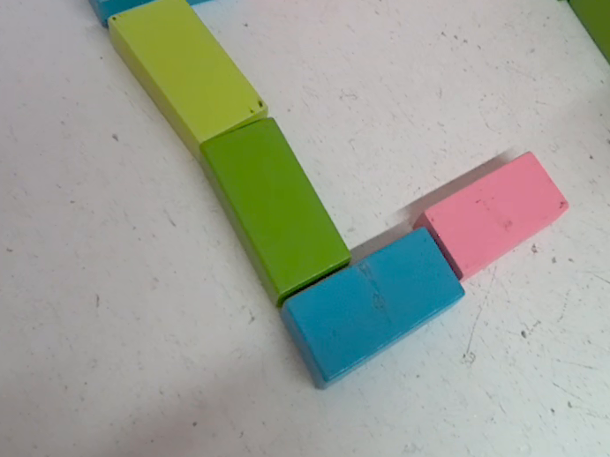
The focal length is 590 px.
In camera coordinates, the spot at pixel (529, 154) has a depth of twenty-four centimetres.
Measured in 3D, the distance from the spot at pixel (541, 93) to the spot at pixel (479, 366) is thirteen centimetres.
Checking the spot at pixel (527, 57) against the spot at pixel (87, 108), the farther from the camera turns out to be the spot at pixel (527, 57).
The range from the camera to the spot at pixel (478, 414) is twenty-one centimetres.
The spot at pixel (527, 57) and the spot at pixel (262, 392) sit about twenty centimetres from each other.
The spot at pixel (262, 392) lies at roughly twenty centimetres from the camera.
From the look of it, the spot at pixel (479, 366) is twenty-one centimetres from the camera.
From where the picture was taken, the spot at pixel (541, 93) is about twenty-seven centimetres away.
